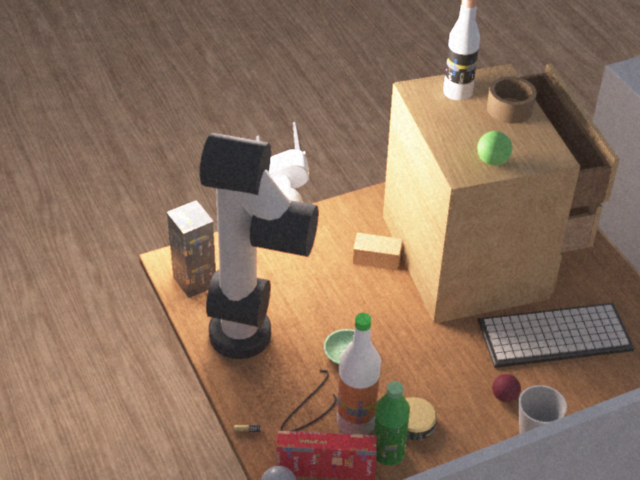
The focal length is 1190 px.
(1) How wide is the ball at pixel (x=506, y=388), so I know how far to open the claw?
Solution: 0.05 m
(2) Estimate the camera's range to the box at pixel (x=192, y=248).
Solution: 2.47 m
(3) Length of the straight line joining the ball at pixel (x=506, y=388) and the box at pixel (x=192, y=248)?
Solution: 0.70 m
(4) Tell me the distance from the camera to the ball at pixel (x=506, y=388).
Solution: 2.34 m
